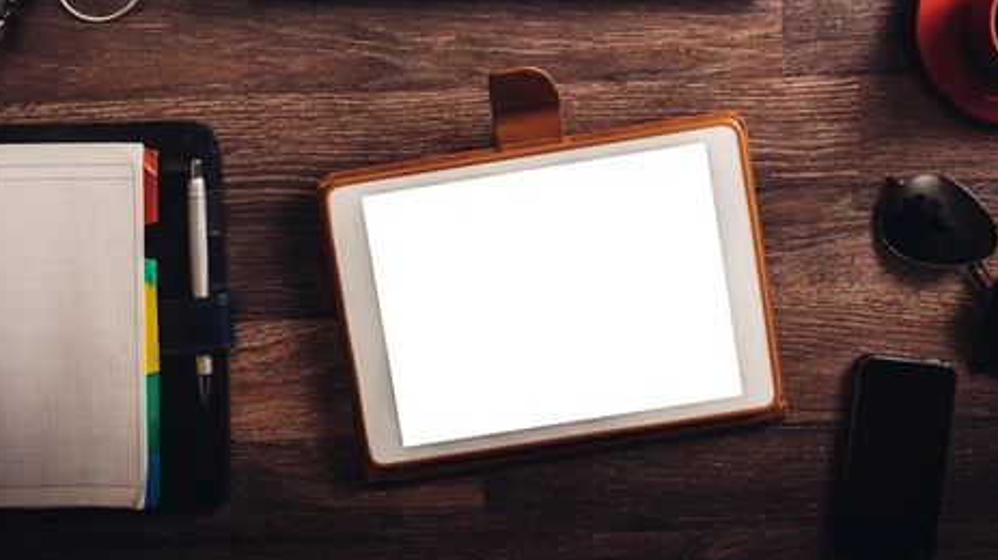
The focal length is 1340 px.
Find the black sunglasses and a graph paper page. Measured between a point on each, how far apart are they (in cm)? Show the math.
Black sunglasses: at (966, 246), depth ≈ 77.5 cm
Graph paper page: at (26, 326), depth ≈ 76.5 cm
Gap in the image plane ≈ 54.1 cm
Depth gap = 77.5 − 76.5 = 1.0 cm
Total distance = √(gap in the image plane² + depth gap²) = √(54.1² + 1.0²) = 54.1 cm
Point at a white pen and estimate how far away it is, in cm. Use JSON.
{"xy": [199, 266], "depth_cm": 76.7}
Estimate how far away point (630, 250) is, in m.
0.760
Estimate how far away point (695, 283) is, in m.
0.760
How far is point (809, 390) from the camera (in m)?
0.791
